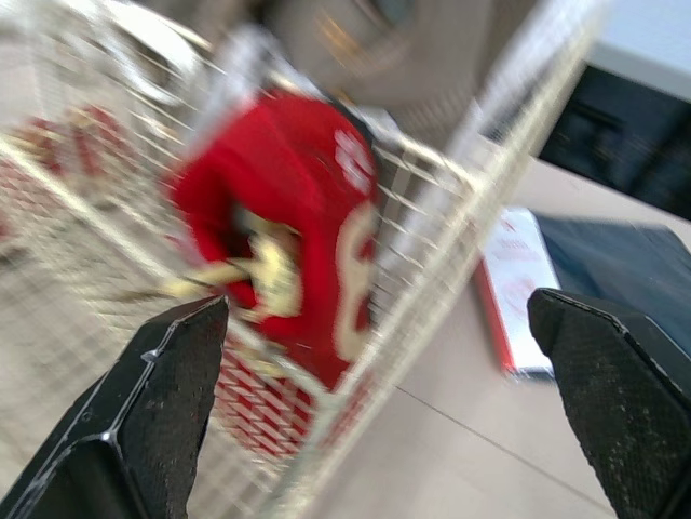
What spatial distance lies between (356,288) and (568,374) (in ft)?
0.196

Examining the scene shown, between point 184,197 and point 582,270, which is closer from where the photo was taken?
point 184,197

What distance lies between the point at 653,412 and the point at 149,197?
0.330 meters

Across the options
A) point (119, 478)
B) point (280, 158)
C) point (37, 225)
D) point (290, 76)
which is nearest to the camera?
point (119, 478)

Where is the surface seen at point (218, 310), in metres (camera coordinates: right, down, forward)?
(-0.029, 0.011, 0.097)

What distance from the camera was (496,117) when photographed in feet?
0.448

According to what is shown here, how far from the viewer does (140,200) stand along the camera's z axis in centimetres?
31.7

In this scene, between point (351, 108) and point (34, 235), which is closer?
point (351, 108)

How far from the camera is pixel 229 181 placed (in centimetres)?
10.7

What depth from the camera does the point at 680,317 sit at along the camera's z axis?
0.331m

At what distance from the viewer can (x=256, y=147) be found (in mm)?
103

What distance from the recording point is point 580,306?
8.3cm

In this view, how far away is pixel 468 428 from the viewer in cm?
26.5

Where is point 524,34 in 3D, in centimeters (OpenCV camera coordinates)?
(5.6, -7.1, 12.9)

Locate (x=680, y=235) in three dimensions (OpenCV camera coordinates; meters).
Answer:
(0.344, -0.028, 0.423)

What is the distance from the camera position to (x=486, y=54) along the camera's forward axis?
0.410ft

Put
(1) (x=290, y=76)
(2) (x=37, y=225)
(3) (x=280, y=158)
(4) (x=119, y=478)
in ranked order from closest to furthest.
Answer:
(4) (x=119, y=478) → (3) (x=280, y=158) → (1) (x=290, y=76) → (2) (x=37, y=225)

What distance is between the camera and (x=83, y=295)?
10.79 inches

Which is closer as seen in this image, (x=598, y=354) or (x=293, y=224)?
(x=598, y=354)

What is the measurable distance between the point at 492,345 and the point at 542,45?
223 millimetres

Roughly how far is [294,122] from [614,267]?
353 mm

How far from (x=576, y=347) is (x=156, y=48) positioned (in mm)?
174
